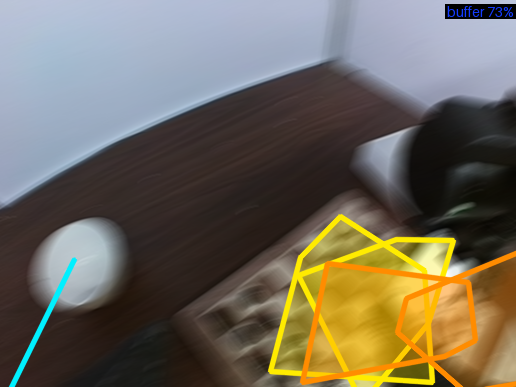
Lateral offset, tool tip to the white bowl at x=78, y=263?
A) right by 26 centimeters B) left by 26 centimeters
B
